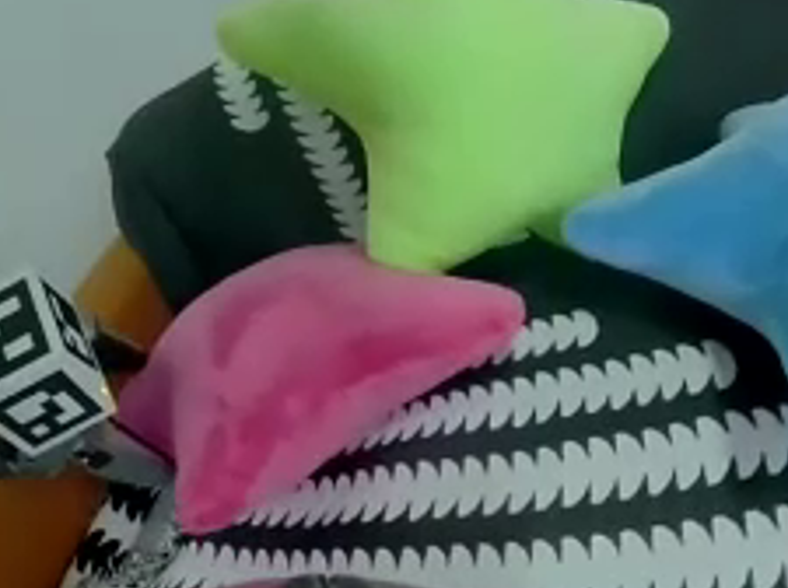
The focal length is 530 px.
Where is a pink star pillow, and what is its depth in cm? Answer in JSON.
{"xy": [316, 341], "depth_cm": 37.0}
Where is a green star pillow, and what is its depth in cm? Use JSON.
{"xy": [488, 89], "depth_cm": 32.1}
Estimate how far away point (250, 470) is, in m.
0.355
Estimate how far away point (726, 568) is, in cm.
22.9
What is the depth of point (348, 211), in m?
0.578
